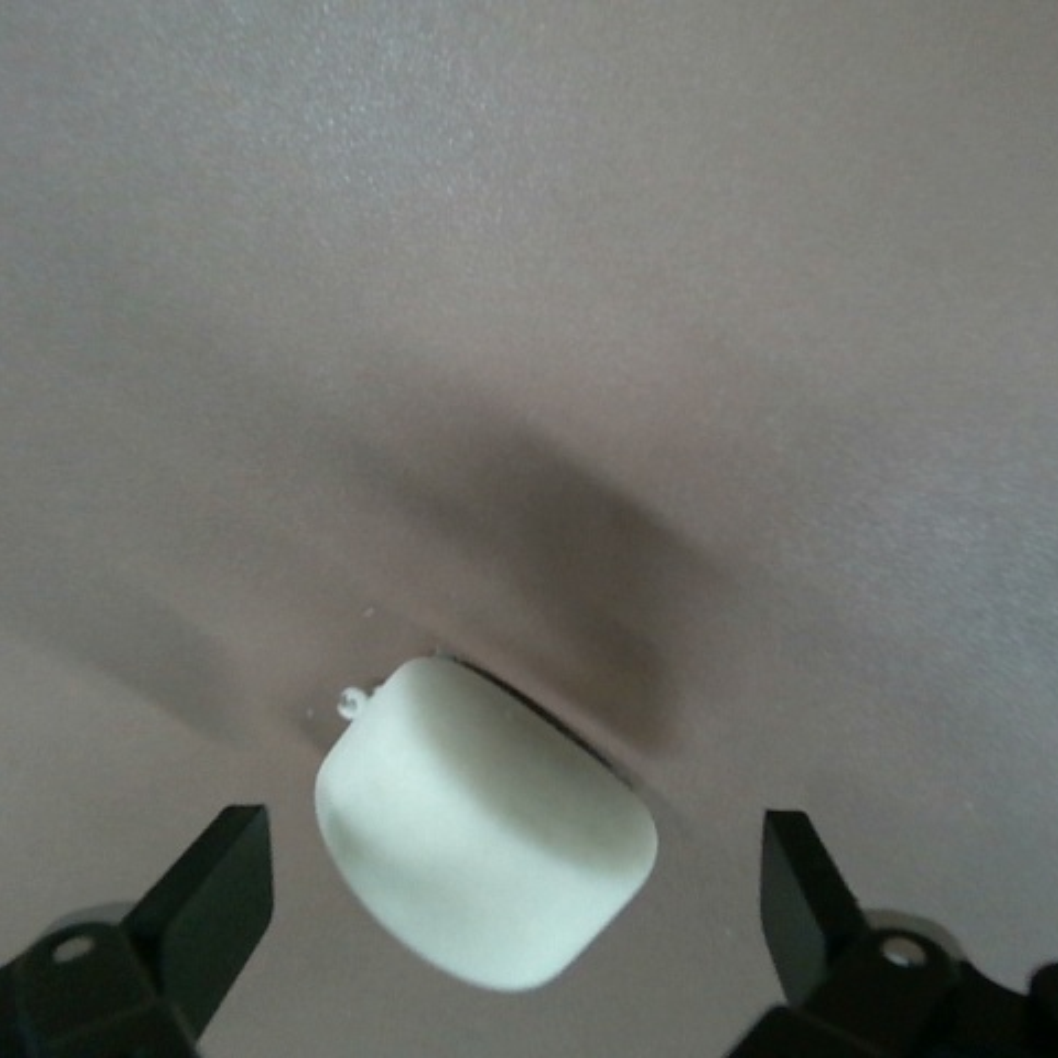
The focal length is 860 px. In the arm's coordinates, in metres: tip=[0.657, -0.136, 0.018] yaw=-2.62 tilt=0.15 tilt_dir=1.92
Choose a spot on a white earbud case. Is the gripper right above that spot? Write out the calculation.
White earbud case: at (483, 823)
Spot straight below the gripper: (515, 861)
Gap right in the picture ≈ -0.005 m
Gap up in the picture ≈ 0.016 m
Picture right, in the arm's axes = (cos(yaw), sin(yaw)) = (cos(-2.62), sin(-2.62)) = (-0.867, -0.498)
Picture up, in the arm's axes = (-sin(yaw), cos(yaw)) = (0.498, -0.867)
Move = gap right × picture right + gap up × picture up = -0.005 × (-0.867, -0.498) + 0.016 × (0.498, -0.867) = (0.012, -0.011) m
Target = tip + move = (0.657, -0.136) + (0.012, -0.011) = (0.669, -0.147) m
Length of the move = √(0.012² + (-0.011)²) = 0.016 m
Lined up (within 0.02 m)? 0.016 < 0.02, so yes
